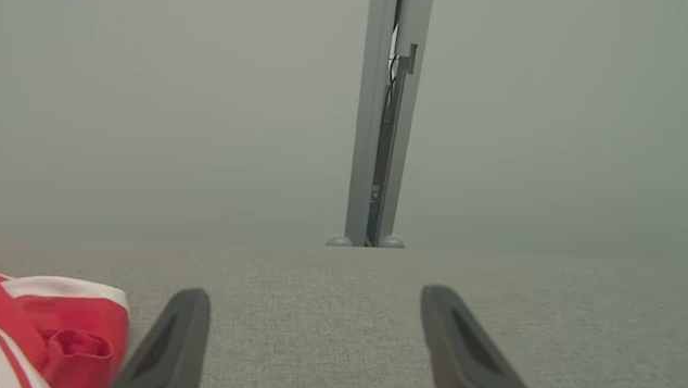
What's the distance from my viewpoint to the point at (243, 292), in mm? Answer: Around 354 mm
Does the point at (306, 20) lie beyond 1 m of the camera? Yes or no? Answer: No
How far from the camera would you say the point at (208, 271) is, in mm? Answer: Around 386 mm
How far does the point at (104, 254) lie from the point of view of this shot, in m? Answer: Around 0.404 m
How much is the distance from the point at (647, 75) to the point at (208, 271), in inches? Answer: Around 23.8 in
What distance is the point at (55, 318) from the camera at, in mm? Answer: Around 258 mm
